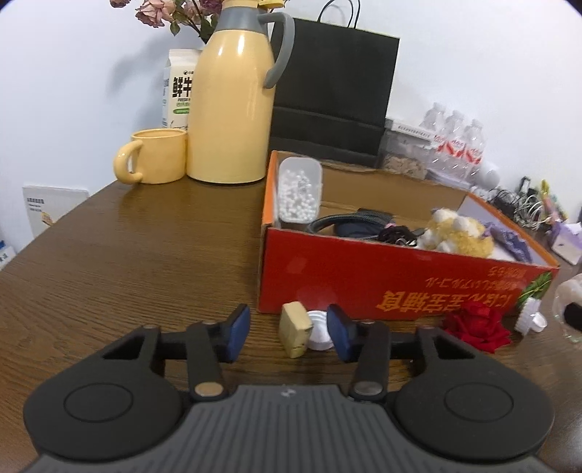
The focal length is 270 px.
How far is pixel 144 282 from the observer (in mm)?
202

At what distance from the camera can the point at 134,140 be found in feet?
1.11

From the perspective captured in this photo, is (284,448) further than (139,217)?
No

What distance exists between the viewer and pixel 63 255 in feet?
0.67

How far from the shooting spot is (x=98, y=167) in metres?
0.66

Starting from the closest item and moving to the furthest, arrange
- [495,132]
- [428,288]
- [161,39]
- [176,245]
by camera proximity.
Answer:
1. [428,288]
2. [176,245]
3. [161,39]
4. [495,132]

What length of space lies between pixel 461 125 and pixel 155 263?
73.5 cm

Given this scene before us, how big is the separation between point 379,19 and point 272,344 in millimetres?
703

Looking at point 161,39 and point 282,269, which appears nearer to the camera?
point 282,269

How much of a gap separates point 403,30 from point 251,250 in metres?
0.64

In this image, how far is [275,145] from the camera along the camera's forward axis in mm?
525

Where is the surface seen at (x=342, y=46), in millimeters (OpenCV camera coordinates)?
(103, -386, 425)

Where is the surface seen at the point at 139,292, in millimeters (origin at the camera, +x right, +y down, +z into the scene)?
(-120, 39, 191)

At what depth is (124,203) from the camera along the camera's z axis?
0.32m

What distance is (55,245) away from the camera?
216 millimetres

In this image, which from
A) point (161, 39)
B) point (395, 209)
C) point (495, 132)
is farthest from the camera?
point (495, 132)

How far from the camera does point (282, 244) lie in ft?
0.53

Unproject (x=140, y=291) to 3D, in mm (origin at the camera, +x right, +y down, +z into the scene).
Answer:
(-119, 39, 192)

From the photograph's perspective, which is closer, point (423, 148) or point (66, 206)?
point (423, 148)

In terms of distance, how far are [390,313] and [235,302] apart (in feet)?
0.39

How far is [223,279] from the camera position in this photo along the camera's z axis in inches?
8.79

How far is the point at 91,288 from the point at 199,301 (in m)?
0.10

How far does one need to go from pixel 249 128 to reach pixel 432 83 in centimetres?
49.8
